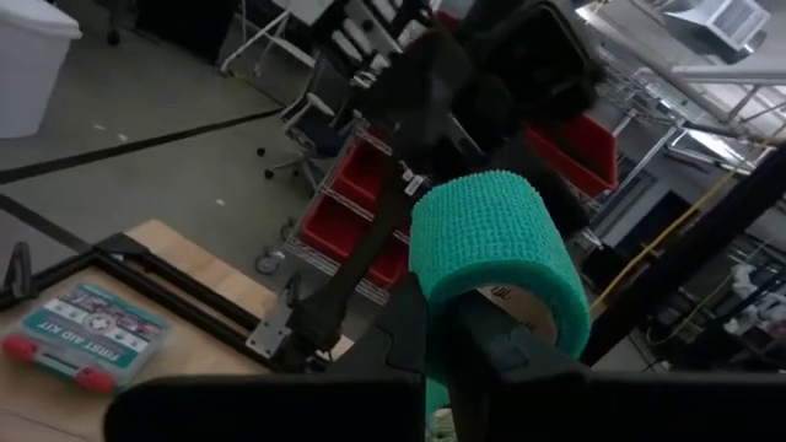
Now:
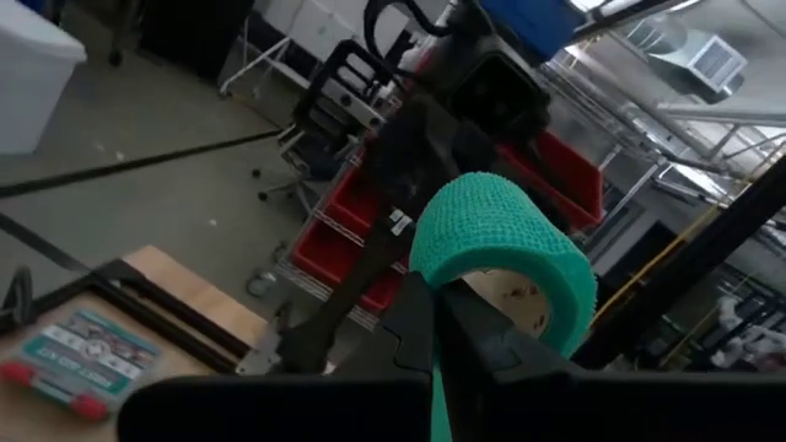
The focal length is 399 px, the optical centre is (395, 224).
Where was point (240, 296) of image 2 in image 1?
[248, 271]
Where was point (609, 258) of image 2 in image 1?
[621, 228]
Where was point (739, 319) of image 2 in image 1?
[754, 287]
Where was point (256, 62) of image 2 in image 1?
[255, 38]
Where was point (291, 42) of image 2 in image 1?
[291, 16]
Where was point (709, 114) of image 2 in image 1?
[727, 76]
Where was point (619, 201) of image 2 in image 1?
[631, 171]
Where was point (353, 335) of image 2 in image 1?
[364, 309]
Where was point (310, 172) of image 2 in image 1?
[315, 149]
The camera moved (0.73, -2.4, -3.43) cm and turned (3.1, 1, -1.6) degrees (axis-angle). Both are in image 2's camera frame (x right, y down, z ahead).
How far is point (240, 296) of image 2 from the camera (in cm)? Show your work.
Same point in image 1: (248, 271)
Lens distortion: small
Without the rotation = (248, 271) rotated by (-3.1, -1, 1.6) degrees = (237, 289)
Shift in y = 289 − 296 = -7 px, too small to triangulate
Depth ≈ 206.2 cm
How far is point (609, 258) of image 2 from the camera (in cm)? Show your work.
Same point in image 1: (621, 228)
Lens distortion: small
Without the rotation = (621, 228) rotated by (-3.1, -1, 1.6) degrees = (612, 256)
Shift in x = 612 − 609 = 3 px, too small to triangulate
Depth ≈ 499.1 cm
